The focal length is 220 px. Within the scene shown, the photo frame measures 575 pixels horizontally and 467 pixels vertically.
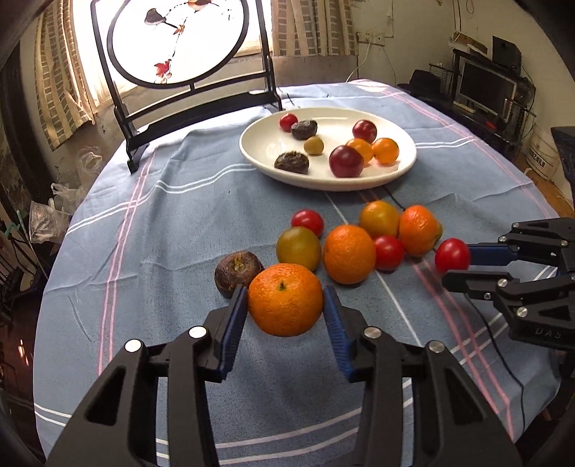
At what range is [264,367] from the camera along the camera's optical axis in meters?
0.134

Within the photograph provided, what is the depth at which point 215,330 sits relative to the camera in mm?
83

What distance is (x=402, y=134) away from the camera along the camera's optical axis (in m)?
0.284

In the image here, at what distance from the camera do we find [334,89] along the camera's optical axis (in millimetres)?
570

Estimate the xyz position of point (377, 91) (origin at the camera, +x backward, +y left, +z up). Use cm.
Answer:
(-55.2, -30.0, 46.7)

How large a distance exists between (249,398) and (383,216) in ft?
0.587

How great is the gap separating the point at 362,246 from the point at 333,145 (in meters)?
0.220

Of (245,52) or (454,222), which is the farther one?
(245,52)

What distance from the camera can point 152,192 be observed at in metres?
0.267

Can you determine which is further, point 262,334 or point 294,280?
point 262,334

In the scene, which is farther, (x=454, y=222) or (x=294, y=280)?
(x=454, y=222)

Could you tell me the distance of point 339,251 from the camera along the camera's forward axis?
0.152 m

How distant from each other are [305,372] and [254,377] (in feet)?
0.114

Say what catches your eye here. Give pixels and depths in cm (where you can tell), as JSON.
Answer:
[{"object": "black stand", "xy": [179, 39]}, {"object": "dark brown fruit", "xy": [239, 267], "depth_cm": 17.1}, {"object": "greenish tomato", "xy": [298, 248], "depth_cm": 16.7}, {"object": "small orange", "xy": [285, 298], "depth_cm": 10.8}, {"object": "monitor", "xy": [481, 86]}, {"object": "black cable", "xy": [495, 345]}]

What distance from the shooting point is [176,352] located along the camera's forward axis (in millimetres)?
64

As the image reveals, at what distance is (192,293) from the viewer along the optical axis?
179 mm

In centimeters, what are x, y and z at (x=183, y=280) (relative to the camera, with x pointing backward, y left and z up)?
(-18.8, 9.4, -4.1)

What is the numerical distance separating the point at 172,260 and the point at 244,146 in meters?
0.176
